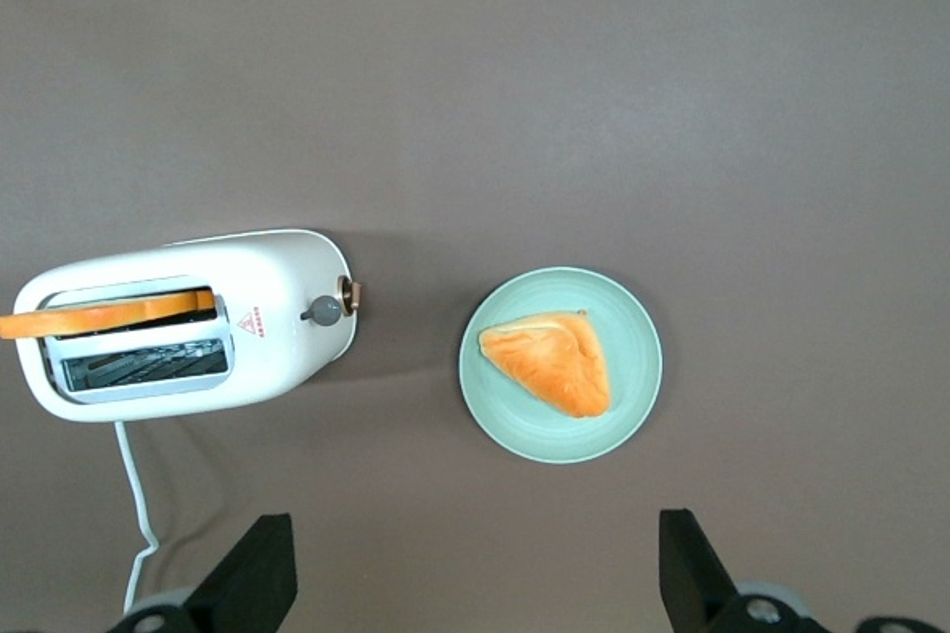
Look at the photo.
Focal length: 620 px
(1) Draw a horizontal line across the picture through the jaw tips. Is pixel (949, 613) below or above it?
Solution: below
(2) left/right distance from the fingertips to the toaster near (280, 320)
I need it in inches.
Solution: left by 6.9
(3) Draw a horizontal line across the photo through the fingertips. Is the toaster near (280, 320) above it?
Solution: yes
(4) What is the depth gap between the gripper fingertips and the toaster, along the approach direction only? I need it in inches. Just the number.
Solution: 12.5
